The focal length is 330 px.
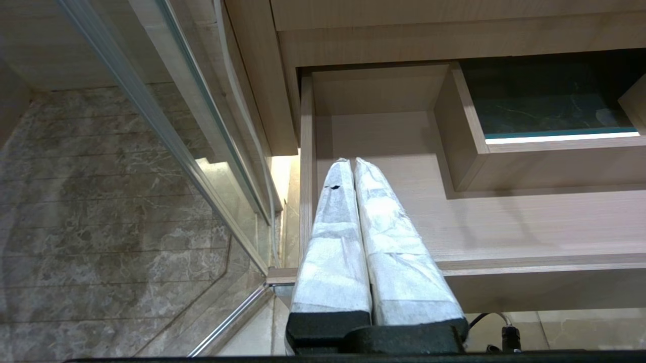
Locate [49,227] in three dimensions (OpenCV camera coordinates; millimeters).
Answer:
(-593, 101, 695)

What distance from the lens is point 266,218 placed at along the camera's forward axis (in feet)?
2.125

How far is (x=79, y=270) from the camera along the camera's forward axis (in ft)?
2.118

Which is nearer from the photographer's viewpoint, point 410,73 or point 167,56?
point 167,56

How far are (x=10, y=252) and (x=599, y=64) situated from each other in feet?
3.820

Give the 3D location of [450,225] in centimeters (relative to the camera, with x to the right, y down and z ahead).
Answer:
(18.7, 6.6, 48.3)

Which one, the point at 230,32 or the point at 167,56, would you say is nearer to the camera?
the point at 167,56

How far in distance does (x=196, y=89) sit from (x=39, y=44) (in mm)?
726

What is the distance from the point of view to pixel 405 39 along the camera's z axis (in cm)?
44.1

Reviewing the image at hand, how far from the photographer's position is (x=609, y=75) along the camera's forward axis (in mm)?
532

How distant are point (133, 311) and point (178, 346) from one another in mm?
115

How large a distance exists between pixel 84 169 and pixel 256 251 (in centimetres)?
52.4

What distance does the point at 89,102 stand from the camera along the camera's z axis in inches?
34.93

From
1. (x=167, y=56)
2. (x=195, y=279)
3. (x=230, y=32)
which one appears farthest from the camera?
(x=195, y=279)

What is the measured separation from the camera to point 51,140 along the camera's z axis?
82.0 cm

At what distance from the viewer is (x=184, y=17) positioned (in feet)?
1.068

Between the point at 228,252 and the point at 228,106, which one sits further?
the point at 228,252

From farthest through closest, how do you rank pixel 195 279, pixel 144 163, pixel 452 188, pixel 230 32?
pixel 144 163
pixel 195 279
pixel 452 188
pixel 230 32

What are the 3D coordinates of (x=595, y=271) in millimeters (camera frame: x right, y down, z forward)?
(263, 89, 313)

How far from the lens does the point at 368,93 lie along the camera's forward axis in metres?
0.554

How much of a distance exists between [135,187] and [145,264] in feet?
0.640

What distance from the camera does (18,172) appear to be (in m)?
0.768
